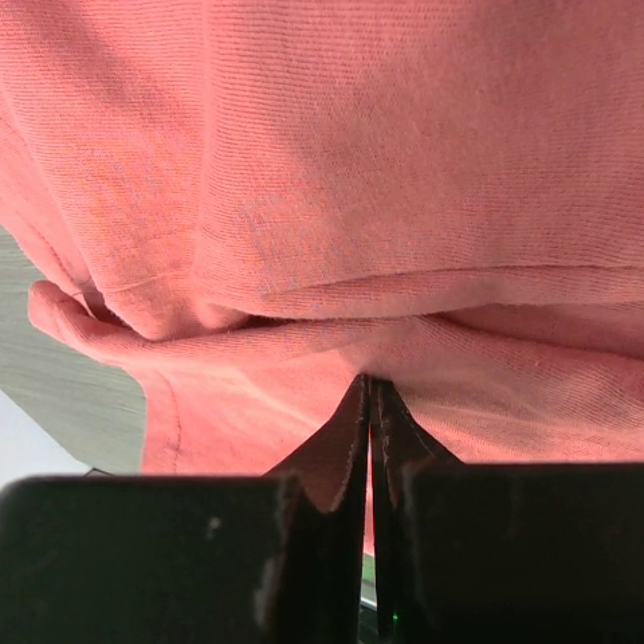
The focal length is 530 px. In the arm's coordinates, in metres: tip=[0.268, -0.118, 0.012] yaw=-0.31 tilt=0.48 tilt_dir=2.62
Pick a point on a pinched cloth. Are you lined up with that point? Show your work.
Pinched cloth: at (397, 364)
Spot straight below the gripper: (373, 389)
Gap right in the picture ~ 0.009 m
Gap up in the picture ~ 0.019 m
Picture right, in the arm's axes = (cos(yaw), sin(yaw)) = (cos(-0.31), sin(-0.31)) = (0.952, -0.305)
Picture up, in the arm's axes = (-sin(yaw), cos(yaw)) = (0.305, 0.952)
Move = gap right * picture right + gap up * picture up = 0.009 * (0.952, -0.305) + 0.019 * (0.305, 0.952) = (0.014, 0.015) m
Target = tip + move = (0.268, -0.118) + (0.014, 0.015) = (0.282, -0.103) m
Distance to move = sqrt(0.014**2 + 0.015**2) = 0.021 m
Lined up (within 0.02 m)? 0.021 >= 0.02, so no
